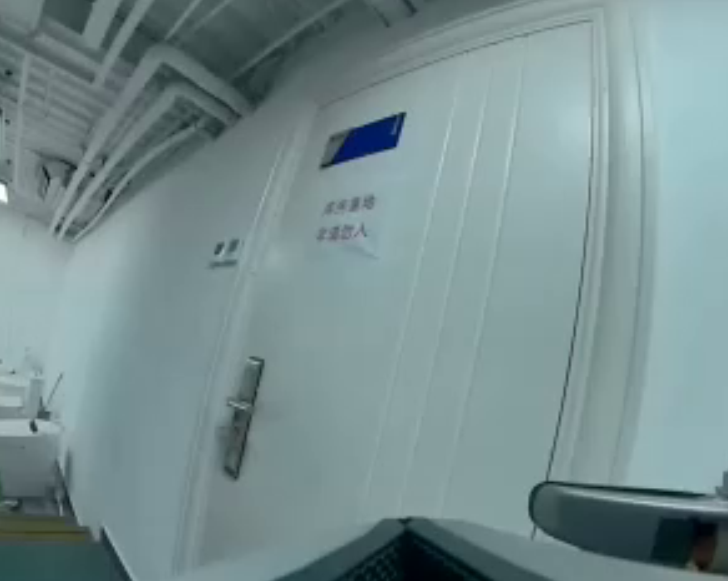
camera to point x=258, y=507 distance pls
In mm, please. Return JSON. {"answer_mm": 845}
camera to point x=168, y=512 distance pls
In mm, please. Return JSON. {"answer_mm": 1109}
camera to point x=646, y=415 distance pls
In mm, please. Return JSON. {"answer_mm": 428}
camera to point x=694, y=357 distance pls
In mm, please. Return JSON. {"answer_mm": 411}
camera to point x=86, y=180 distance pls
In mm, please. Return JSON. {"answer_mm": 2934}
camera to point x=73, y=445 distance pls
In mm, please. Return JSON. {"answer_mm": 2251}
